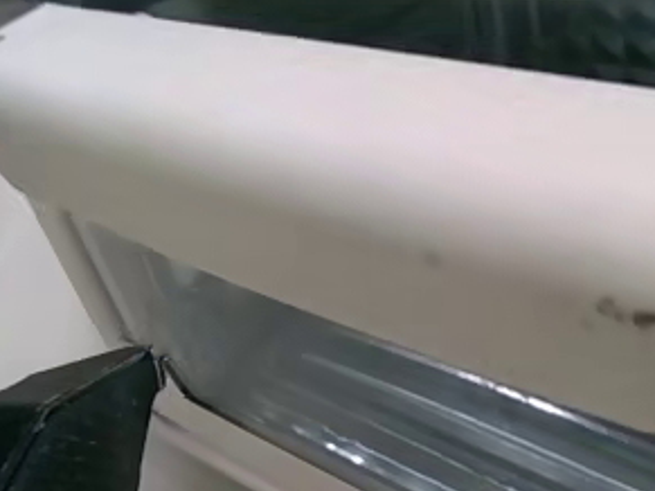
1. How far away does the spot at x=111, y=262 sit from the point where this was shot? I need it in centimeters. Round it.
About 24 centimeters from the camera.
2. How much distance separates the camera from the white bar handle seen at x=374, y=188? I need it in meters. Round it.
About 0.09 meters.
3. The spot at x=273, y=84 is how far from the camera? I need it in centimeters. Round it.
Around 11 centimeters.
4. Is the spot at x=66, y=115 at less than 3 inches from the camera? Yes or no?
no
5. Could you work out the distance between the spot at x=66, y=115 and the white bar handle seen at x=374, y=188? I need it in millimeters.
About 58 millimeters, straight-line.
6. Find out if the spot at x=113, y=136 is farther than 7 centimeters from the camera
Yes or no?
yes
